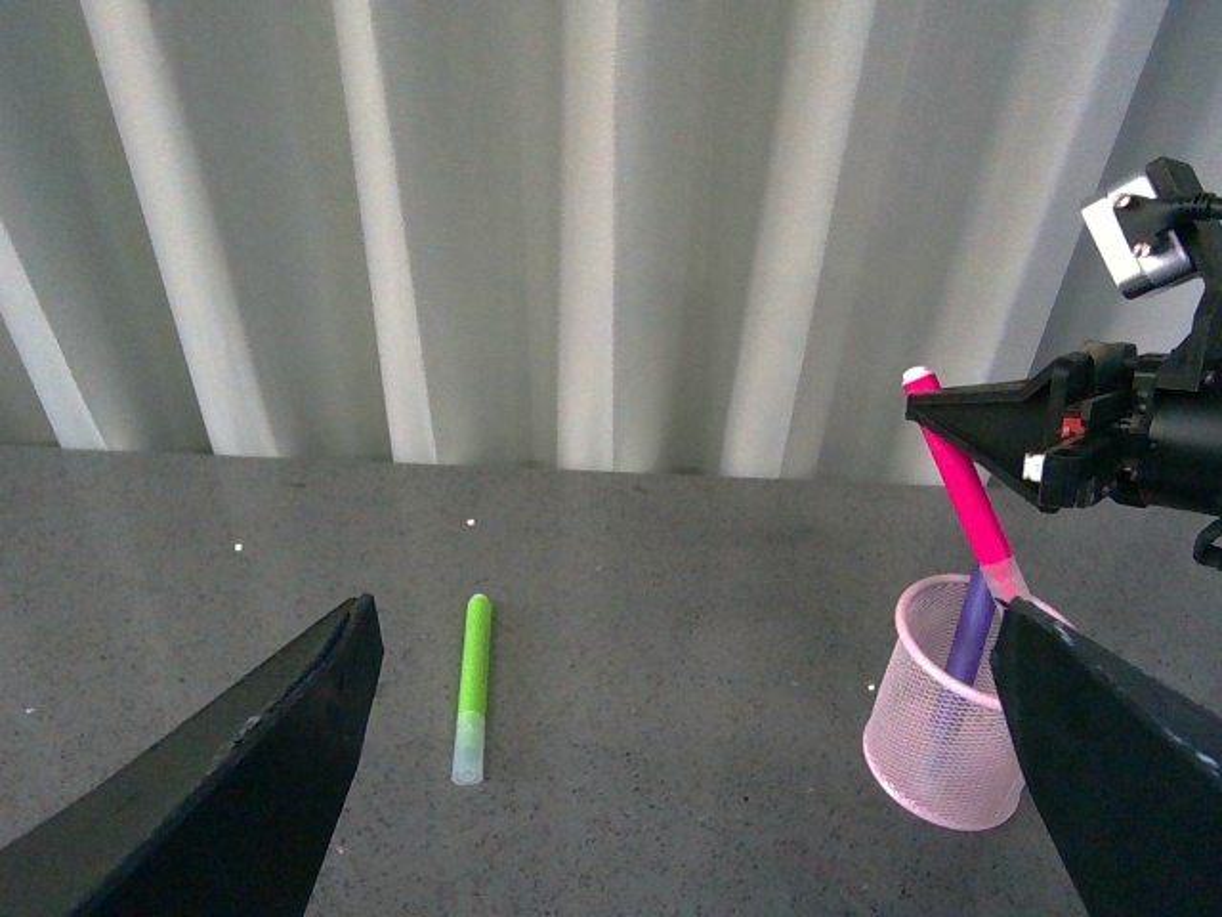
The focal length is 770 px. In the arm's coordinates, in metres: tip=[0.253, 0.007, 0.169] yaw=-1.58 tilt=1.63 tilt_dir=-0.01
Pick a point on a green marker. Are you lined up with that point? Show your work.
Green marker: pixel (472, 688)
Where the gripper would land if lowered vertically: below the picture
Offset right in the picture ~ -0.081 m
Offset up in the picture ~ 0.253 m
Picture right, in the arm's axes = (cos(yaw), sin(yaw)) = (cos(-1.58), sin(-1.58)) = (-0.009, -1.000)
Picture up, in the arm's axes = (-sin(yaw), cos(yaw)) = (1.000, -0.009)
Move = offset right * picture right + offset up * picture up = -0.081 * (-0.009, -1.000) + 0.253 * (1.000, -0.009) = (0.254, 0.079) m
Target = tip + move = (0.253, 0.007) + (0.254, 0.079) = (0.507, 0.086) m
Distance to move = sqrt(0.254**2 + 0.079**2) = 0.266 m
Lined up (within 0.02 m)? 0.266 >= 0.02, so no
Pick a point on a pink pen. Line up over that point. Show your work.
Pink pen: pixel (990, 545)
Where the gripper would land if lowered vertically: below the picture
Offset right in the picture ~ 0.158 m
Offset up in the picture ~ 0.197 m
Picture right, in the arm's axes = (cos(yaw), sin(yaw)) = (cos(-1.58), sin(-1.58)) = (-0.009, -1.000)
Picture up, in the arm's axes = (-sin(yaw), cos(yaw)) = (1.000, -0.009)
Move = offset right * picture right + offset up * picture up = 0.158 * (-0.009, -1.000) + 0.197 * (1.000, -0.009) = (0.196, -0.160) m
Target = tip + move = (0.253, 0.007) + (0.196, -0.160) = (0.449, -0.153) m
Distance to move = sqrt(0.196**2 + (-0.160)**2) = 0.253 m
Lined up to begin with (within 0.02 m)? 0.253 >= 0.02, so no
